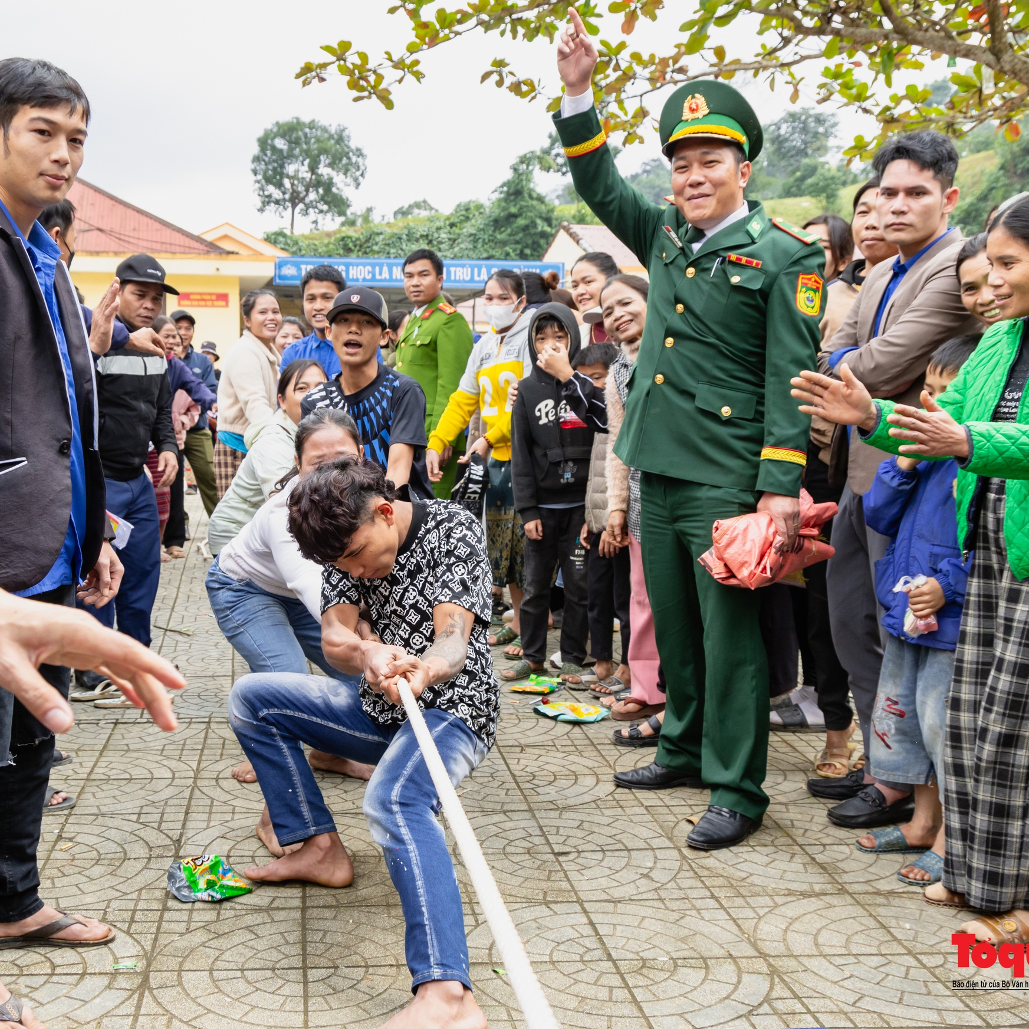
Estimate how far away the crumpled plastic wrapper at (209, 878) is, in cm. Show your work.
Edge pixels: (167, 888), (250, 886)
Real size ≈ 25.2 cm
Apparent size = √((250 - 167)² + (888 - 886)²) = 83 px
Focal length ≈ 1120 px
Distance from the camera = focal length × real size / apparent size = 1120 × 25.2 / 83 = 340.0 cm
